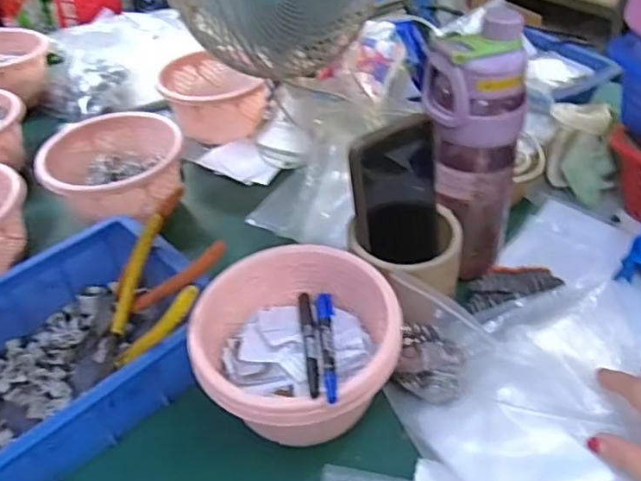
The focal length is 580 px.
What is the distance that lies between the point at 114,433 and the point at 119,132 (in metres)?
0.366

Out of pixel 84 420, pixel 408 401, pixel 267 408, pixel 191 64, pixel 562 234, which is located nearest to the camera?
pixel 267 408

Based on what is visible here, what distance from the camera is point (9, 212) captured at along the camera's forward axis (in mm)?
583

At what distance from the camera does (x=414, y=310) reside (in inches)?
19.23

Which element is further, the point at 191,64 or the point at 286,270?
the point at 191,64

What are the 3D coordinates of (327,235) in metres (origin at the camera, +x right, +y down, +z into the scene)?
(0.008, -0.006, 0.606)

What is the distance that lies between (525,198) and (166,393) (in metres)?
0.448

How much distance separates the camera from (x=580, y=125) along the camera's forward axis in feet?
2.135

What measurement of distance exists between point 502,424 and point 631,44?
0.362 metres

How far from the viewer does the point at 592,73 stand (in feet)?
2.478

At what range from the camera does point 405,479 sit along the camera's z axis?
16.84 inches

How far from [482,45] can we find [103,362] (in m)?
0.404

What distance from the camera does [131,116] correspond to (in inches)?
26.89

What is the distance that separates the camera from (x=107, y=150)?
0.698 metres

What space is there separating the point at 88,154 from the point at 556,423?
0.568 metres

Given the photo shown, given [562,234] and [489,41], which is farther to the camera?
[562,234]

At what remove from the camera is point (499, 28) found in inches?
16.77

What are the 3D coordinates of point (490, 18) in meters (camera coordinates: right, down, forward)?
(0.130, -0.170, 0.430)

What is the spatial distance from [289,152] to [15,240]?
0.328 m

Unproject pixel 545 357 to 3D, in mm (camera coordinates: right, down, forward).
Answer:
(185, 95, 471)

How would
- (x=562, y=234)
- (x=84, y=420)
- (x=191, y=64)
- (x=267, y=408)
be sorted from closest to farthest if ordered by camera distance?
(x=267, y=408) → (x=84, y=420) → (x=562, y=234) → (x=191, y=64)

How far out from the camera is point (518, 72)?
43.1 cm
